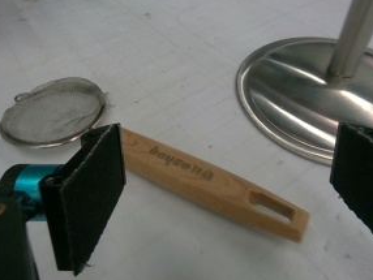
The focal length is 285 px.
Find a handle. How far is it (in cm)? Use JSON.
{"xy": [209, 181], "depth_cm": 14.3}
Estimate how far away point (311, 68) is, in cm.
22.3
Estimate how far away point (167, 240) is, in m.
0.144
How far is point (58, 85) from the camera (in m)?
0.228
